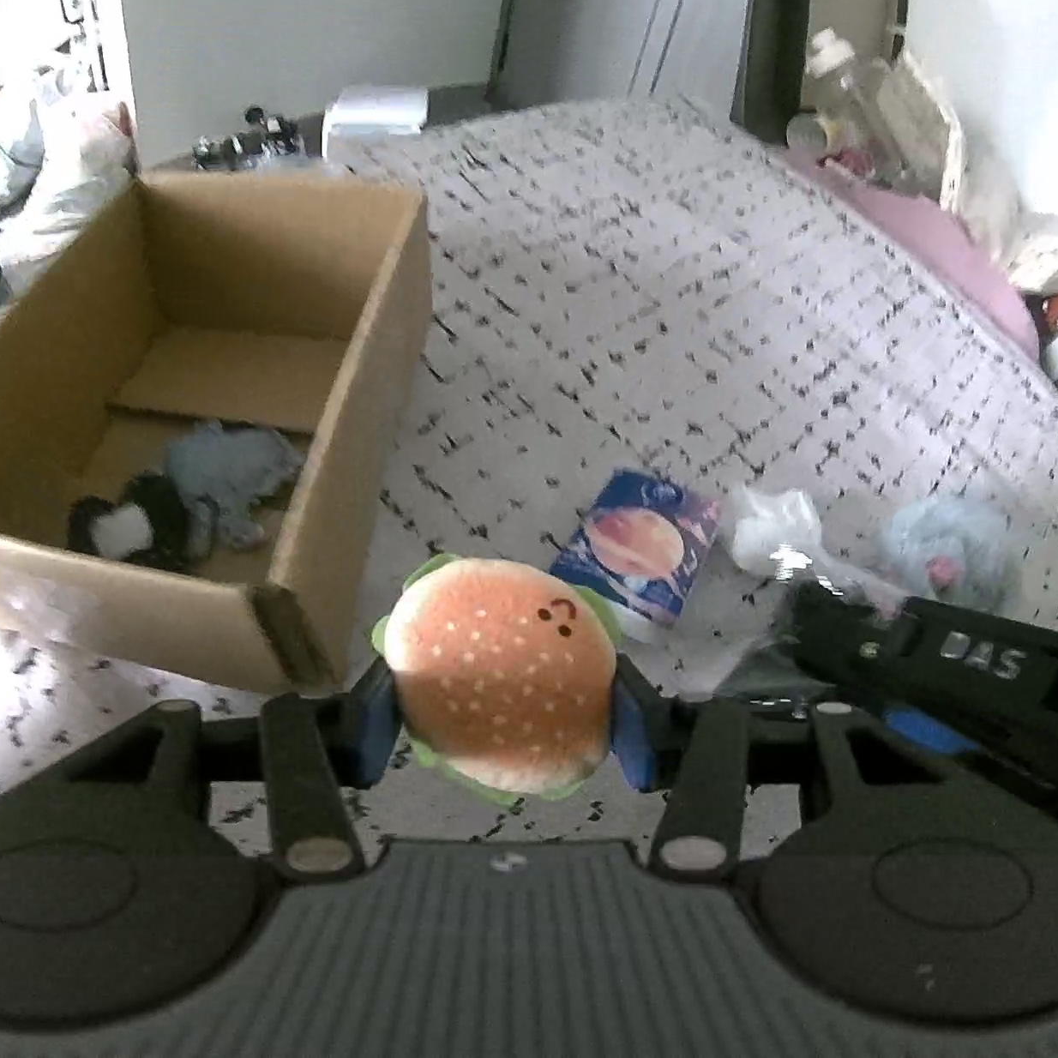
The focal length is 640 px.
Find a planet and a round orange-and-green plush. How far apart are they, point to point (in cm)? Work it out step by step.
Planet: pixel (634, 541), depth ~ 24.0 cm
Round orange-and-green plush: pixel (501, 657), depth ~ 11.8 cm
Offset across the image ~ 5.2 cm
Depth offset = 24.0 - 11.8 = 12.2 cm
Straight-line distance = sqrt(offset across the image**2 + depth offset**2) = sqrt(5.2**2 + 12.2**2) = 13.3 cm
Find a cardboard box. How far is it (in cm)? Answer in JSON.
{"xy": [278, 301], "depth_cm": 29.0}
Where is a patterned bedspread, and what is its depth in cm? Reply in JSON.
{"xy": [649, 293], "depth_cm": 36.9}
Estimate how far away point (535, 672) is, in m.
0.12
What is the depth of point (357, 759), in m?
0.09
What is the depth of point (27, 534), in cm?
21.2
